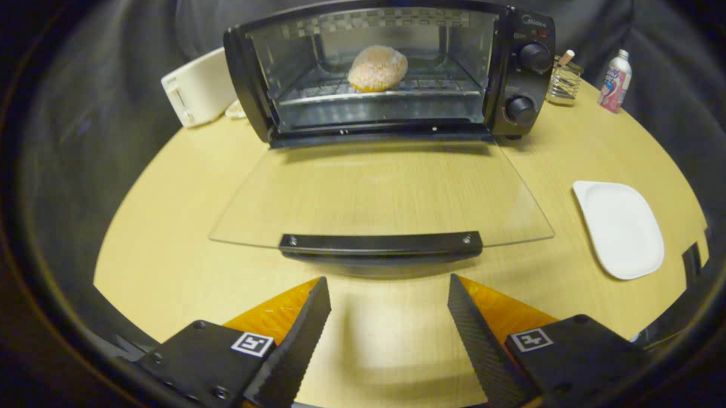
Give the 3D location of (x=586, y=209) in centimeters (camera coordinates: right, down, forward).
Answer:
(22.4, 1.2, 17.3)

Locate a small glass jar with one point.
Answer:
(564, 82)

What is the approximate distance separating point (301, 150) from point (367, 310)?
0.226 m

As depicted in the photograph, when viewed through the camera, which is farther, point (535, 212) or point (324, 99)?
point (324, 99)

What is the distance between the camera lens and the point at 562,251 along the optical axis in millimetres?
163

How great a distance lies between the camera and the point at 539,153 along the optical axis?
0.831ft

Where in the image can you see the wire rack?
(431, 88)

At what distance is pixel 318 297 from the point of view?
0.127 m

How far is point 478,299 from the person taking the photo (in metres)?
0.106

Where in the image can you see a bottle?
(615, 81)

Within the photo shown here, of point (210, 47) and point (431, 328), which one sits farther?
point (210, 47)

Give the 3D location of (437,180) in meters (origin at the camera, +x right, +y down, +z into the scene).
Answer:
(0.074, -0.026, 0.238)

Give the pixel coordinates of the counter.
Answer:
(153, 238)

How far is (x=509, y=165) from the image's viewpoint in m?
0.244

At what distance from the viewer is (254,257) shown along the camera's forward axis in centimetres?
19.9

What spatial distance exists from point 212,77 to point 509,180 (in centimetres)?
57.2

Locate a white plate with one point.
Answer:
(619, 229)

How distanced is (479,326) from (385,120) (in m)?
0.248

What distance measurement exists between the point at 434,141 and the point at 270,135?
20.0 cm

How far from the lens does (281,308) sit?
0.108m

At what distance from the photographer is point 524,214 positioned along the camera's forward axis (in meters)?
0.197

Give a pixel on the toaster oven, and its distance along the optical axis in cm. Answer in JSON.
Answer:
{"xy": [525, 84], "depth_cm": 18.4}

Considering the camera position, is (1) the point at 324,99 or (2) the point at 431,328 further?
(1) the point at 324,99
